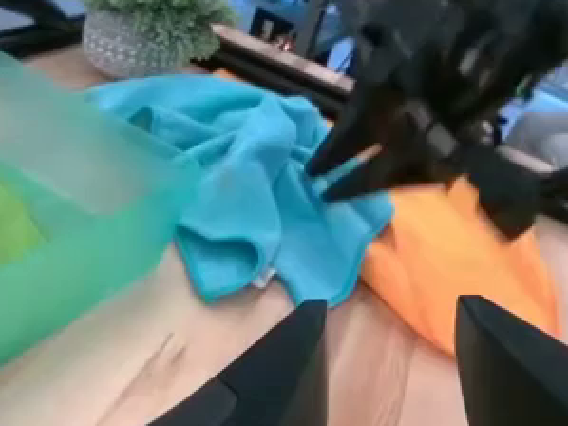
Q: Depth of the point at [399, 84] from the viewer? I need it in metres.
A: 0.348 m
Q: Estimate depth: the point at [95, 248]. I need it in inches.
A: 11.7 in
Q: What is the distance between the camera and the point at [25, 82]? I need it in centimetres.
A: 39.1 cm
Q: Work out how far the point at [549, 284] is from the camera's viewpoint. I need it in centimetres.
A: 48.8 cm
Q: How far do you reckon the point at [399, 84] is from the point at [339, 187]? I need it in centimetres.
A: 7.2 cm
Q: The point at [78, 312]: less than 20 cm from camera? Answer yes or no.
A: no
